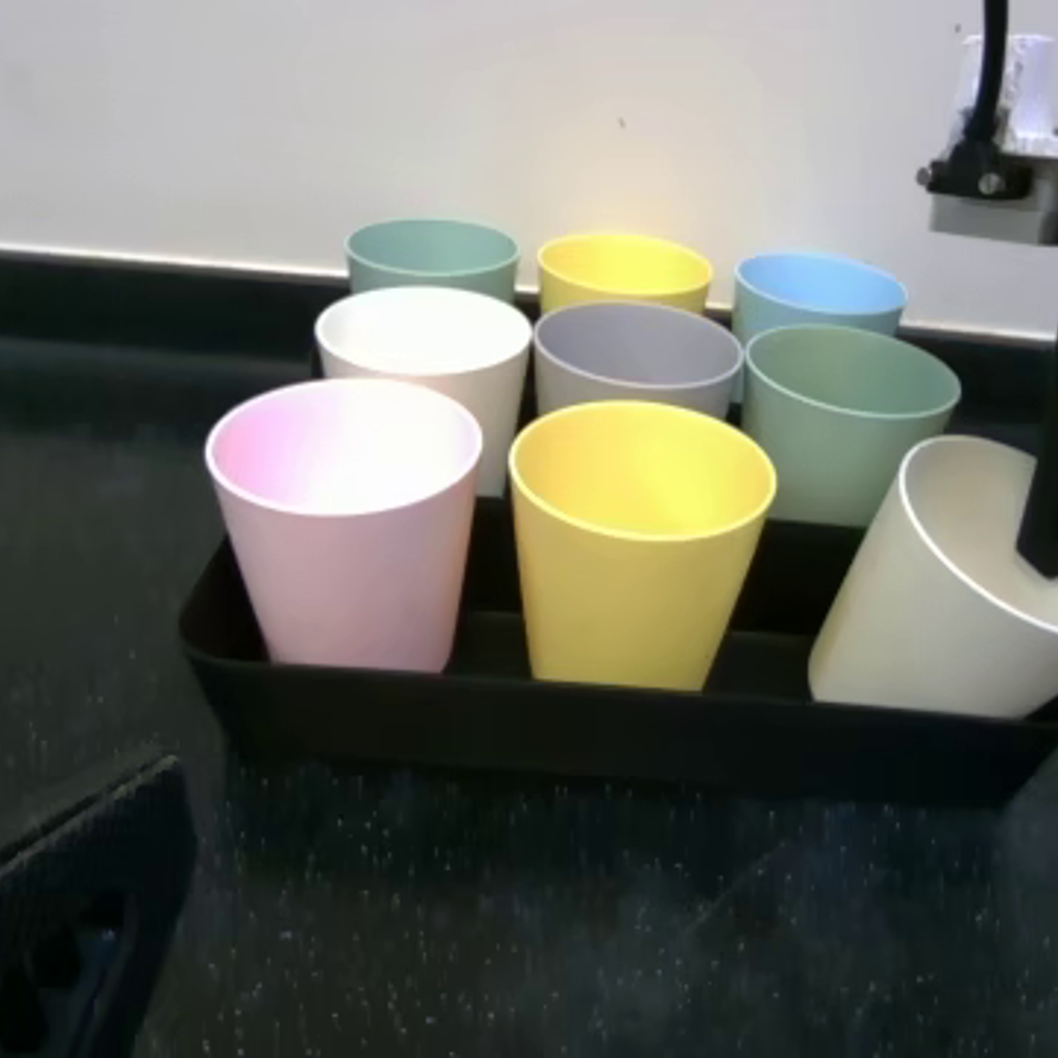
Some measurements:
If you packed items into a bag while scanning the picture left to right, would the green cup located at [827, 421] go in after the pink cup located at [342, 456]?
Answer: Yes
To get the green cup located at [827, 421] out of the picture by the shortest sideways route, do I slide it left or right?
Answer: Right
